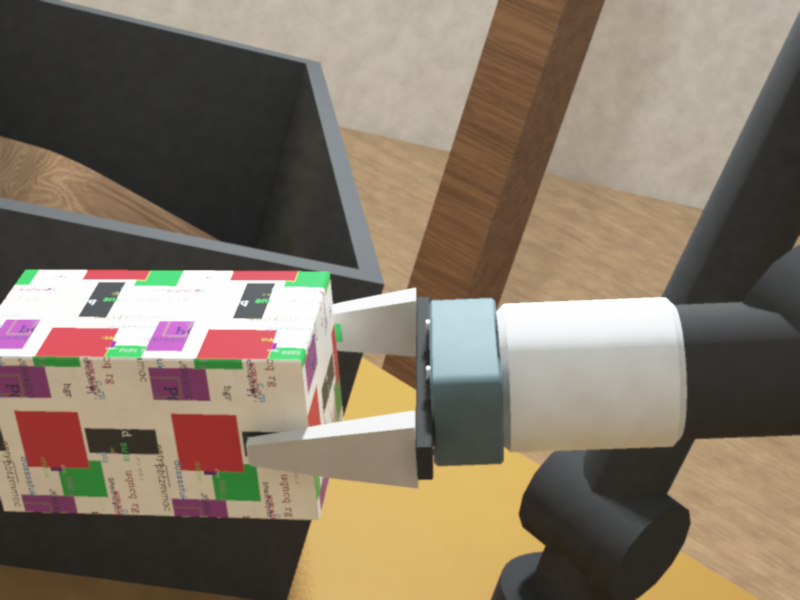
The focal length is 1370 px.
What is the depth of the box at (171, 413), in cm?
55.0
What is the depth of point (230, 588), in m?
0.813
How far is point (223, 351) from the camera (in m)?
0.505
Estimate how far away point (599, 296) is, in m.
3.518
